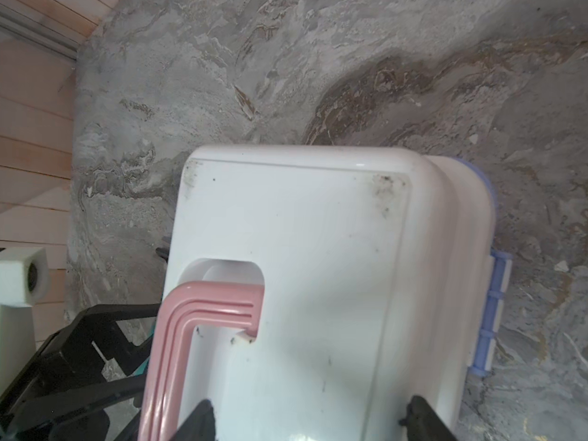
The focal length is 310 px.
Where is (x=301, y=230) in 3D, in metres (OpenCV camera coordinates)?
(0.003, 0.004, 0.119)

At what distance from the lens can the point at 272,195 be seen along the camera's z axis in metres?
0.130

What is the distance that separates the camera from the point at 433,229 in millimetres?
96

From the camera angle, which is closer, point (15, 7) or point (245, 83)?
point (245, 83)

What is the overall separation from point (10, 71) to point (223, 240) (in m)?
0.811

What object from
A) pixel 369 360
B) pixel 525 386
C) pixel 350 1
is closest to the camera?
pixel 369 360

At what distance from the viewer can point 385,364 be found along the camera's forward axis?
95 mm

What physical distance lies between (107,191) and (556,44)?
59.3 centimetres

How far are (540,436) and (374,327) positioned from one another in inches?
5.87

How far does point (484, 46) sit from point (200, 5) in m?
0.355

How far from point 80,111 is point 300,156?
2.331 ft

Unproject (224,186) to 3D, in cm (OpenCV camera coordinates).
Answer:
(-3.2, -1.4, 14.8)

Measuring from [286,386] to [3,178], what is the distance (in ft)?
2.597

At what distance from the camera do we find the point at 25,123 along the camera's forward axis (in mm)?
684

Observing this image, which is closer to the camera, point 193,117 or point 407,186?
point 407,186

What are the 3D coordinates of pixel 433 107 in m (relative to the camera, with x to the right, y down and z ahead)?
(0.097, -0.073, 0.219)

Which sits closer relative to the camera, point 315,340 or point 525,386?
point 315,340

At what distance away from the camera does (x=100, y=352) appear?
27.8 cm

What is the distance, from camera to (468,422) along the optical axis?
0.183 meters

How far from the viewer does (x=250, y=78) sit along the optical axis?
0.343m

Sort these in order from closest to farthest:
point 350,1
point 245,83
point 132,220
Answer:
point 350,1 → point 245,83 → point 132,220

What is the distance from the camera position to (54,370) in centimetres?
22.4

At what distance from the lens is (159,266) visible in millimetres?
420
